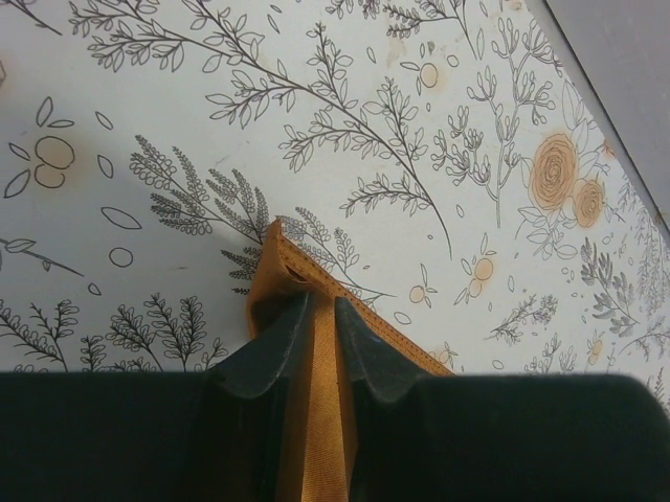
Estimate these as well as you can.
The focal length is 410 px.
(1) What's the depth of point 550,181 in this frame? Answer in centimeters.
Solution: 21.0 cm
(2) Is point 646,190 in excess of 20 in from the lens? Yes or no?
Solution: no
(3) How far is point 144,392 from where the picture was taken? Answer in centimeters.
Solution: 3.2 cm
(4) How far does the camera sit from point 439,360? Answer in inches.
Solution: 7.7 in
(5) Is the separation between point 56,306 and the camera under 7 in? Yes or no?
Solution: yes
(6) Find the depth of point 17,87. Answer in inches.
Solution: 3.9 in
